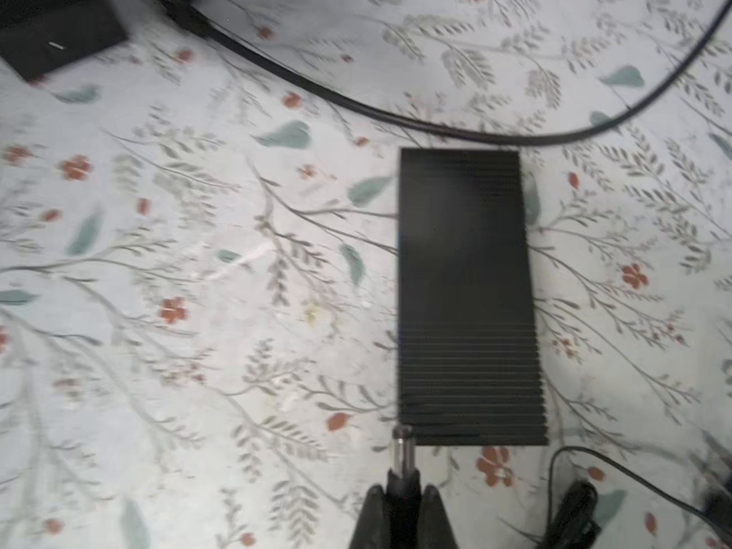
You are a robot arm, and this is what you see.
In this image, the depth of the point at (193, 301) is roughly 21 cm.
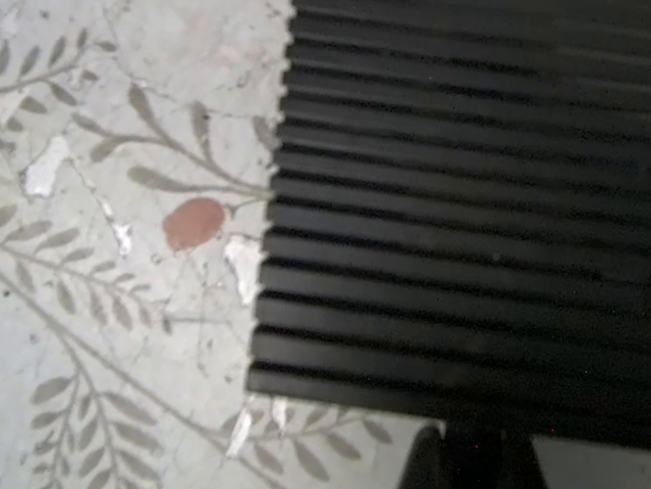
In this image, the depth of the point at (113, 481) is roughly 13 cm.
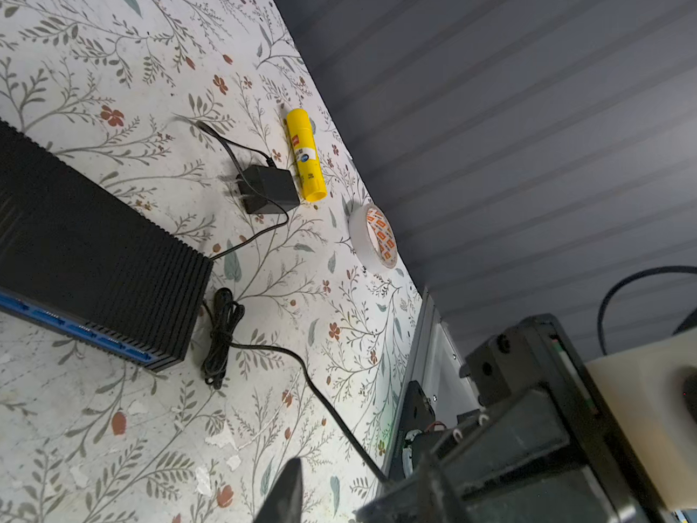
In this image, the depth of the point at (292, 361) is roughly 32 cm.
